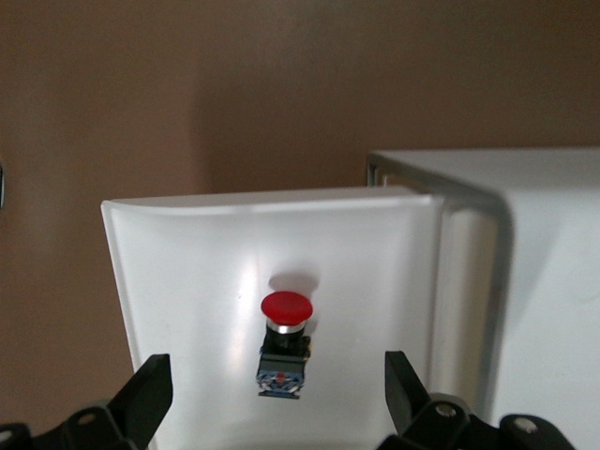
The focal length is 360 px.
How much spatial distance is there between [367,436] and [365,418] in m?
0.024

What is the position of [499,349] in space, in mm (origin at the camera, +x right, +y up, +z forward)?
(92, -57, 167)

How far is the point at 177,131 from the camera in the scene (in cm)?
40.1

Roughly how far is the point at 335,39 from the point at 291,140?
0.370 feet

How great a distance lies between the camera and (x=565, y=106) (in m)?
0.394

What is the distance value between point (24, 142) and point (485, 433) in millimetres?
495

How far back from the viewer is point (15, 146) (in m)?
0.403

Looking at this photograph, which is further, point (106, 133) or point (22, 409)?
point (22, 409)

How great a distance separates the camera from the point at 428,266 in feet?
0.888

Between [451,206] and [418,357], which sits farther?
[418,357]

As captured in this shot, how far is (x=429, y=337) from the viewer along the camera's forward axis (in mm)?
285

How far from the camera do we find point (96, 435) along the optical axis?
95mm

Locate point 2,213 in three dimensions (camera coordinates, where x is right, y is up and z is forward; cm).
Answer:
(-35.3, 1.6, 42.3)

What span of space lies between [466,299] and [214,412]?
24.1 cm

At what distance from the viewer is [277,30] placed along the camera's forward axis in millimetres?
374

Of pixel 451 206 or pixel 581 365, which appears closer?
pixel 581 365

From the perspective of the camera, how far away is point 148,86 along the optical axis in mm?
388

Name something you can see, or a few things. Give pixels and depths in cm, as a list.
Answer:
- button (284,337): 27.4 cm
